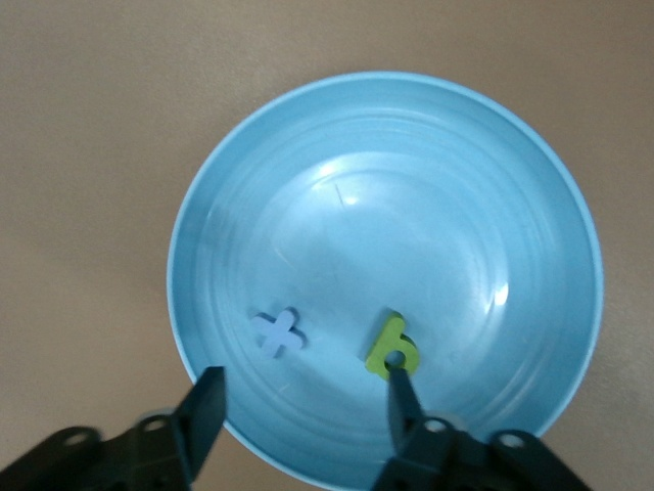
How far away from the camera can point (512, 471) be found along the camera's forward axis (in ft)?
0.308

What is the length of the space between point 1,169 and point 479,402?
0.290 meters

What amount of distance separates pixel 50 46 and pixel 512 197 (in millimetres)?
252

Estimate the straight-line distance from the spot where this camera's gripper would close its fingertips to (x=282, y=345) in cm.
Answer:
5.1

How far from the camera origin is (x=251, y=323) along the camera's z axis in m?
0.210

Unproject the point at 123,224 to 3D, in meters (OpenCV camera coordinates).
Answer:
(-0.115, -0.014, 0.219)

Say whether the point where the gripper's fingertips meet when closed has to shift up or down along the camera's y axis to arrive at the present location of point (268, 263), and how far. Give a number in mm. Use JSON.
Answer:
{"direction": "up", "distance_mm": 55}

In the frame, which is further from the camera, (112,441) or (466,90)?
(466,90)

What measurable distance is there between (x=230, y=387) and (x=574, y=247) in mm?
178

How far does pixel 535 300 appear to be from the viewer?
0.187m

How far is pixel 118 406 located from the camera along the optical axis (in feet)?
0.763

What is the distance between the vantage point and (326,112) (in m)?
0.185

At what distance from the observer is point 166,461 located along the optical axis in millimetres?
90

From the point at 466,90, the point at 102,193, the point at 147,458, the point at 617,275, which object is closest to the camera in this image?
the point at 147,458

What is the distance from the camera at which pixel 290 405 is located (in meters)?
0.209

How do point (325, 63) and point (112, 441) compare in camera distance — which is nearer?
point (112, 441)

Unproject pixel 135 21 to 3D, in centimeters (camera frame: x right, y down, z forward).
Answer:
(-10.2, -11.9, 20.5)

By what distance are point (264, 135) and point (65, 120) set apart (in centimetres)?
11.9

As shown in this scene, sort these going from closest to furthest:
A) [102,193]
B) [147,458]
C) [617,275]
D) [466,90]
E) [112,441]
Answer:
[147,458]
[112,441]
[466,90]
[617,275]
[102,193]

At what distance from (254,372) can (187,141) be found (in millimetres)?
128

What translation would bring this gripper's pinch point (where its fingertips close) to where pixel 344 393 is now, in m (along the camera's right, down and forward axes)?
(0.018, 0.013, 0.044)

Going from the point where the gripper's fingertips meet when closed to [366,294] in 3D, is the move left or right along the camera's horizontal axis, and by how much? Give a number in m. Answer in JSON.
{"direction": "right", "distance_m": 0.029}

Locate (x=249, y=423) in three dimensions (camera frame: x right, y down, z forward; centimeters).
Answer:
(-4.1, 8.9, 20.1)

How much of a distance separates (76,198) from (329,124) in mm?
149

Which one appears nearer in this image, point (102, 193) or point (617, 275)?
point (617, 275)

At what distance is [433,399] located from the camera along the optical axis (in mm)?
202

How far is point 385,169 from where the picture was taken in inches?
7.68
